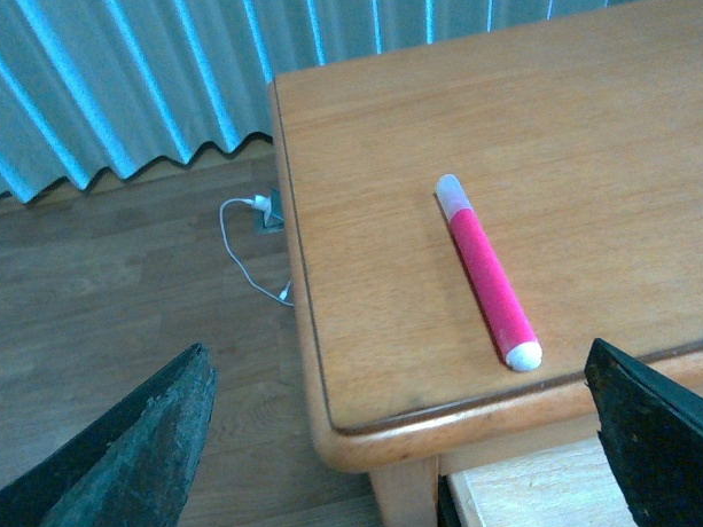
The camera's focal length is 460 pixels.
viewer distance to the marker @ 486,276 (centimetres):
22.0
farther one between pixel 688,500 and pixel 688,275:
pixel 688,275
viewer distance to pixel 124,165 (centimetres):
130.7
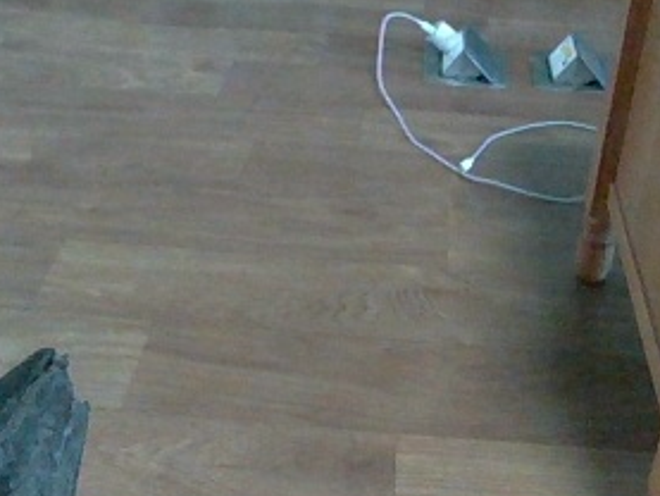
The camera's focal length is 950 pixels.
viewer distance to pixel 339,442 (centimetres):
81.7
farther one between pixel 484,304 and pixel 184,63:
pixel 184,63
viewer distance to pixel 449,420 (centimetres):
83.7
